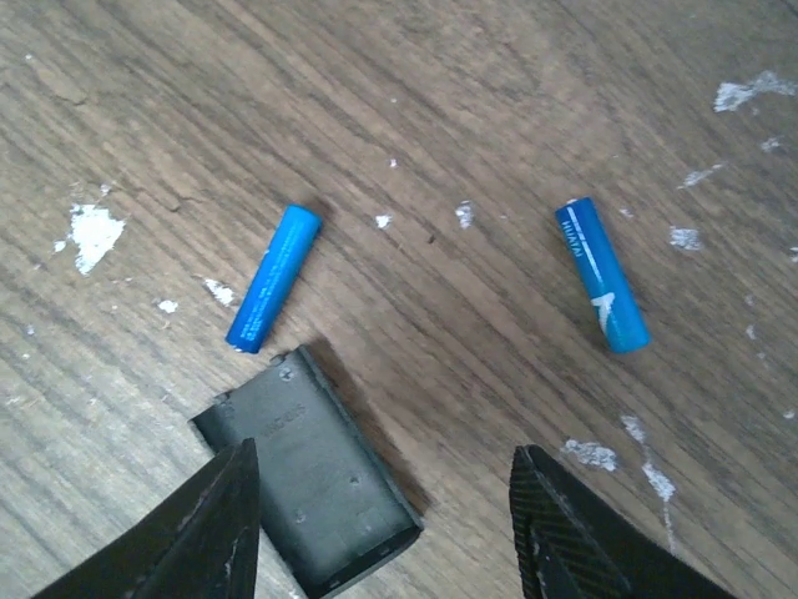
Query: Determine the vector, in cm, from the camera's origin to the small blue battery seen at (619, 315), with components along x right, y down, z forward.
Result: 5.9, 0.4, 12.9
